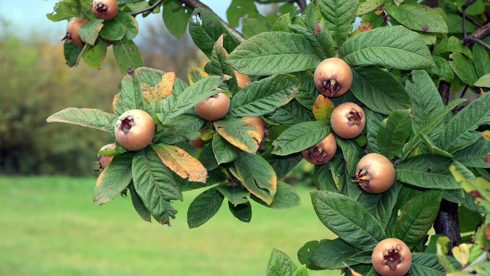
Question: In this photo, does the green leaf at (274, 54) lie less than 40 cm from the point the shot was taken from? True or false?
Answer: false

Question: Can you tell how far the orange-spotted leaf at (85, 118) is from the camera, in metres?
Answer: approximately 0.611 m

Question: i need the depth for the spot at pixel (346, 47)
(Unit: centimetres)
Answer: approximately 66.0 cm

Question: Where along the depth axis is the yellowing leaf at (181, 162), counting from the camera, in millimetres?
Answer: approximately 587 mm

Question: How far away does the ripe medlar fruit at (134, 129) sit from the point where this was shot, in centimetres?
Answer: approximately 58.3 cm

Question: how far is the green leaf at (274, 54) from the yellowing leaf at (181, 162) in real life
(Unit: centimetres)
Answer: approximately 16.8 cm

